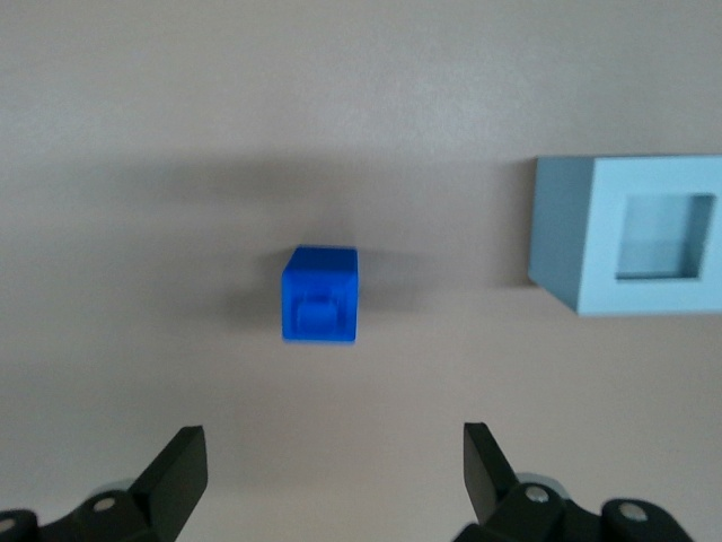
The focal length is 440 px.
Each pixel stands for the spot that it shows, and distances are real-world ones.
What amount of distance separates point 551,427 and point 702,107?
265mm

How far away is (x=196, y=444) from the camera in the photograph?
0.435 ft

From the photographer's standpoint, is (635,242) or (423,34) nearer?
(635,242)

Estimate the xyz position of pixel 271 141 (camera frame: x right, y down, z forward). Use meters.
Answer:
(-0.066, -0.090, 0.301)

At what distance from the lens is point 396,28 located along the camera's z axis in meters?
0.285

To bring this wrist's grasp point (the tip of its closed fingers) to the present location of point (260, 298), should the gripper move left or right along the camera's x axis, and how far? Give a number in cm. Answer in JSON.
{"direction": "left", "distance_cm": 7.0}

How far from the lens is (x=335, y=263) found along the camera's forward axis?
27.9 centimetres

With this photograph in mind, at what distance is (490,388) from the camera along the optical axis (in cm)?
35.2

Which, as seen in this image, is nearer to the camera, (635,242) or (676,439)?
(635,242)

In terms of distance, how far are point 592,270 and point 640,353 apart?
0.152 m

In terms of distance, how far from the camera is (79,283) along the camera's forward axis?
1.058 feet

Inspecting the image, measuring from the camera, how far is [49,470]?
0.362m

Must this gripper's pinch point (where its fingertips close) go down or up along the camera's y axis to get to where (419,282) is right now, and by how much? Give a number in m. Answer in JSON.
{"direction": "up", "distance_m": 0.045}

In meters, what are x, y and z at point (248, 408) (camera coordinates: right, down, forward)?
(-0.095, 0.111, 0.351)

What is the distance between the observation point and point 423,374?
13.68 inches

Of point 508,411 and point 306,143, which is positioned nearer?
point 306,143

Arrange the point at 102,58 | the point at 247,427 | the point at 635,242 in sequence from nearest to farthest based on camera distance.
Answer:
the point at 635,242 < the point at 102,58 < the point at 247,427

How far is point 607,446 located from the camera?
0.369 metres

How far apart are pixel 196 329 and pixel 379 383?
5.86 inches

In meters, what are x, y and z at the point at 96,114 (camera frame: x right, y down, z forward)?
(-0.184, -0.107, 0.293)

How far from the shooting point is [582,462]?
37.2 cm

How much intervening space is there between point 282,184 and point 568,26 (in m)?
0.220

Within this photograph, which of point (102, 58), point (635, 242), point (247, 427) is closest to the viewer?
point (635, 242)

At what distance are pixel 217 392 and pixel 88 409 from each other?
106 mm

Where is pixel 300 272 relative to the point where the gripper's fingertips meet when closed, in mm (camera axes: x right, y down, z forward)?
(-29, -53, 101)

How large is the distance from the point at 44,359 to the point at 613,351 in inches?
17.73

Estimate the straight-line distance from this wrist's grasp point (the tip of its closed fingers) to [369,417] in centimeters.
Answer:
21.2
